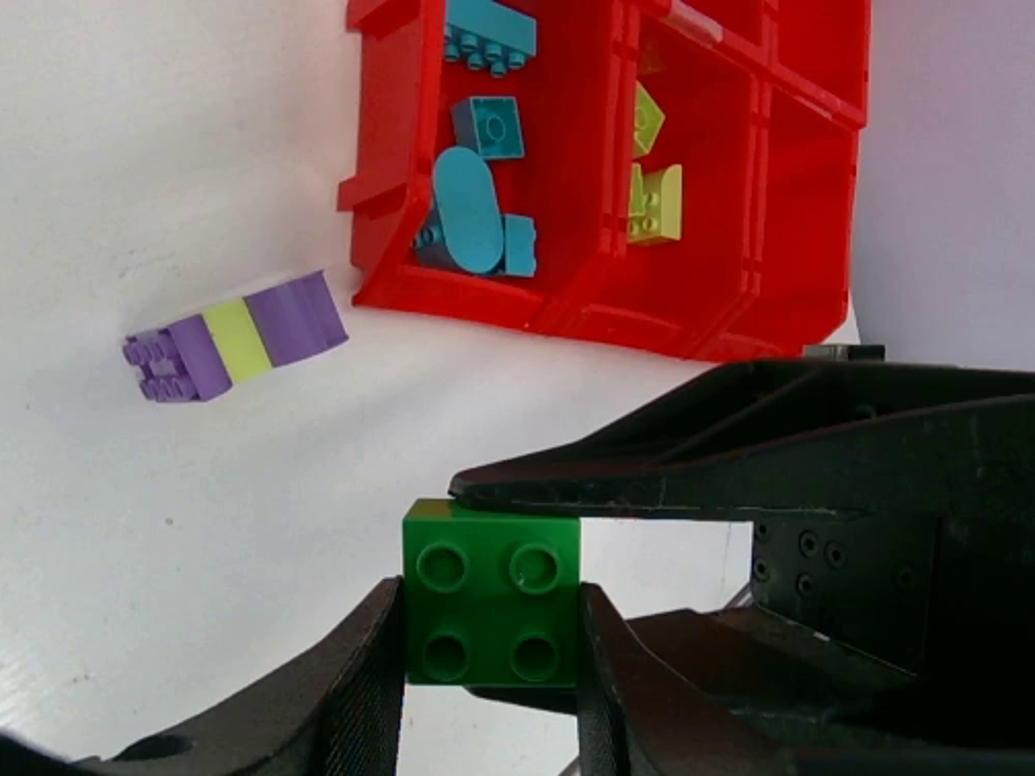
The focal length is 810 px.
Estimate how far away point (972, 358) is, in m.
0.72
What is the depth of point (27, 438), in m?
0.33
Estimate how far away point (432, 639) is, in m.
0.14
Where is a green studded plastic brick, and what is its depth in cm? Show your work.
Position in the image: (489, 575)
Edges: (405, 593), (578, 593)
Size in the image = 578 − 405 = 173 px
Actual size ≈ 3.0 cm
Depth = focal length × actual size ÷ size in the image = 810 × 3.0 ÷ 173 = 14.0 cm
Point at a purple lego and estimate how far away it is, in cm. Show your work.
Position in the image: (296, 317)
Edges: (259, 333), (333, 308)
Size in the image = √((333 − 259)² + (333 − 308)²) = 78 px
Actual size ≈ 3.3 cm
Depth = focal length × actual size ÷ size in the image = 810 × 3.3 ÷ 78 = 34.3 cm
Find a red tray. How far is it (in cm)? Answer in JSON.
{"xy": [758, 87], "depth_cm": 48.5}
